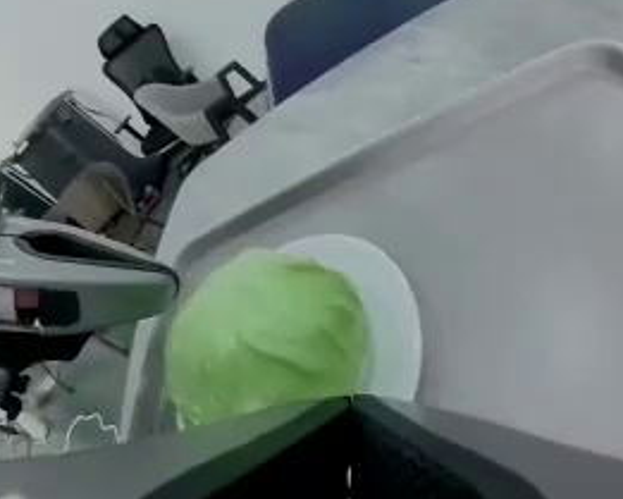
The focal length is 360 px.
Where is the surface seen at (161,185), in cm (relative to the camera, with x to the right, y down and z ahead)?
(-128.3, -53.3, 298.4)

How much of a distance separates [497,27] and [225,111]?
107.4cm

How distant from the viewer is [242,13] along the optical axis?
2.465m

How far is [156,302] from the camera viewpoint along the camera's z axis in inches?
8.01

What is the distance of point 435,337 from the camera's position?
0.532ft

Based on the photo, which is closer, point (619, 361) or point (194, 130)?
point (619, 361)

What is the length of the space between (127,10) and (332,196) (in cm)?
303.0

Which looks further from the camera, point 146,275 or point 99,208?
point 99,208

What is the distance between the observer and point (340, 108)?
15.29 inches

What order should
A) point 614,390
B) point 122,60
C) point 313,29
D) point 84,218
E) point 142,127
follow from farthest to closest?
point 142,127 → point 122,60 → point 84,218 → point 313,29 → point 614,390

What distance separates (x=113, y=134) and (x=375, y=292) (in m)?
3.230

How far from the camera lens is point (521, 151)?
19.2 cm

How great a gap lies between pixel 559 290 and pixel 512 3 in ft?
1.270

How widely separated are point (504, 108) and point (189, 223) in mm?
356

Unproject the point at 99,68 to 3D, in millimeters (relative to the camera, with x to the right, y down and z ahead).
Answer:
(-1729, -1407, 2532)

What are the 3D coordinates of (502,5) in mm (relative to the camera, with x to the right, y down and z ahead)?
(222, -291, 341)

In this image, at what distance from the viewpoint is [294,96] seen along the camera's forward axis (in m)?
0.492

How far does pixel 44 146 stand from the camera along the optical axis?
2.365m

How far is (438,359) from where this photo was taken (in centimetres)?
15.5

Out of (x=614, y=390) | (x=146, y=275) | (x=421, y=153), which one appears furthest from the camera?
(x=421, y=153)

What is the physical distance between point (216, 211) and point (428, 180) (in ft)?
0.848

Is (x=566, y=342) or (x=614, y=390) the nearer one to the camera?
(x=614, y=390)

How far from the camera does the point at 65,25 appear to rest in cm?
227.2
